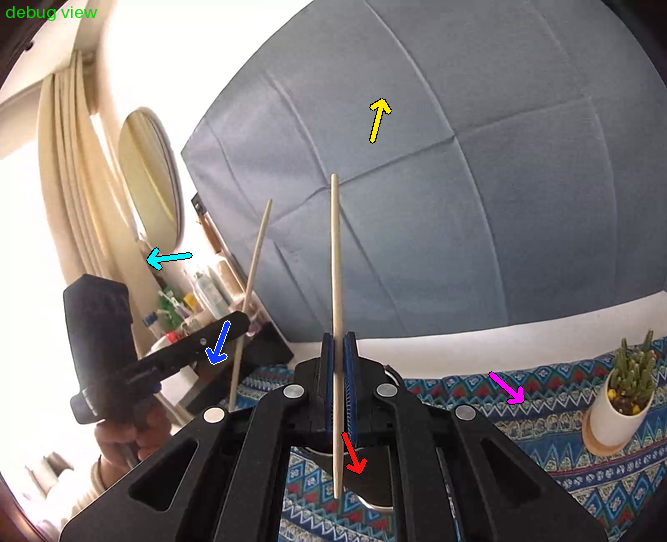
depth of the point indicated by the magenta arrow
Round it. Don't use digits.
twenty-three centimetres
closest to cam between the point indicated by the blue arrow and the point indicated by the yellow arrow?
the point indicated by the yellow arrow
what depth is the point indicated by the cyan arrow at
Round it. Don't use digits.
one hundred centimetres
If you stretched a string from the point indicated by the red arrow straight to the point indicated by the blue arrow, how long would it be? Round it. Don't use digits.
sixty-two centimetres
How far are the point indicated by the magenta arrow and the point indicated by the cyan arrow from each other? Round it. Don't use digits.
one hundred thirty-eight centimetres
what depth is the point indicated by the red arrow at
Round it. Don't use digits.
fifteen centimetres
